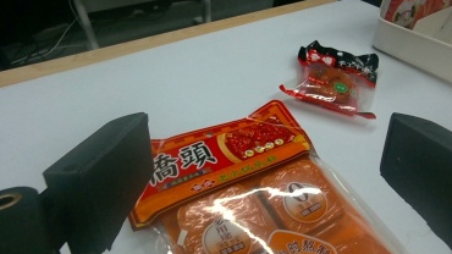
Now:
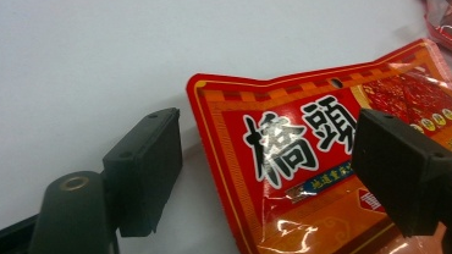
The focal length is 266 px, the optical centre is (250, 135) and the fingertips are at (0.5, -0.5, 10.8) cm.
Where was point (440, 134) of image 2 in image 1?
[264, 153]
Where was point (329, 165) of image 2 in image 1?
[184, 174]
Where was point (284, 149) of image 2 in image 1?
[162, 169]
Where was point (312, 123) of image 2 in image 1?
[182, 156]
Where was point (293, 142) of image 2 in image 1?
[169, 165]
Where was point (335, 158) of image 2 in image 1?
[189, 171]
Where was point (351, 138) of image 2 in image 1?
[203, 161]
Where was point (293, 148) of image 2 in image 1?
[168, 168]
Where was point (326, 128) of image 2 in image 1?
[190, 158]
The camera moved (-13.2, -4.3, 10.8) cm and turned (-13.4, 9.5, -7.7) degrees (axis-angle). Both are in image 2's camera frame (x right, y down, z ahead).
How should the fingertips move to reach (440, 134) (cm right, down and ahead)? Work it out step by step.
In image 1: (264, 153)
Lens distortion: small
With the camera's turn undone = (264, 153) rotated by (13.4, -9.5, 7.7) degrees = (221, 89)
Shift in x = 221 - 440 = -219 px
Pixels from centre = 221 - 250 = -29 px
Depth = (focal length · move right - pixels from centre · move ahead) / shift = (266 · (-13.2) - (-29) · 10.8) / (-219) = (-3511.2 - (-313.2)) / (-219) = -3198 / (-219) = 14.6 cm
Right of the camera = (x - centre x) · depth / focal length = (440 - 250) · 14.6 / 266 = 10.4 cm
Down from the camera = (y - centre y) · depth / focal length = (134 - 135) · 14.6 / 266 = -0.1 cm
Offset = (right, down, depth) - fingertips = (10.4, -0.1, 14.6) - (0.5, -0.5, 10.8) = (9.9, 0.4, 3.8) cm
Would closing now pinch that exact spot? no
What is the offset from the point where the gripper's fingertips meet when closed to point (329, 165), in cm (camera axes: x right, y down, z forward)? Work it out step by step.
In image 1: (184, 174)
Lens distortion: small
With the camera's turn undone = (184, 174) rotated by (13.4, -9.5, 7.7) degrees = (134, 99)
Shift in x = 134 - 329 = -195 px
Pixels from centre = 134 - 250 = -116 px
Depth = (focal length · move right - pixels from centre · move ahead) / shift = (266 · (-13.2) - (-116) · 10.8) / (-195) = (-3511.2 - (-1252.8)) / (-195) = -2258.4 / (-195) = 11.6 cm
Right of the camera = (x - centre x) · depth / focal length = (329 - 250) · 11.6 / 266 = 3.4 cm
Down from the camera = (y - centre y) · depth / focal length = (165 - 135) · 11.6 / 266 = 1.3 cm
Offset = (right, down, depth) - fingertips = (3.4, 1.3, 11.6) - (0.5, -0.5, 10.8) = (2.9, 1.8, 0.8) cm
Would closing now pinch that exact spot? no
